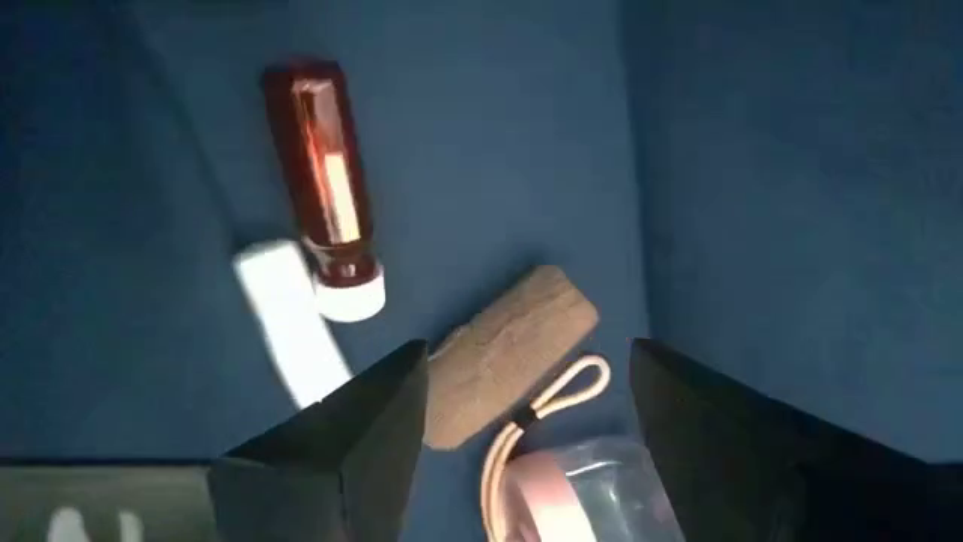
- end effector tip to the white cap at <351, 297> distance: 12 cm
- white tube pixel: <288, 322>
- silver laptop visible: false
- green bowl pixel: not in this picture
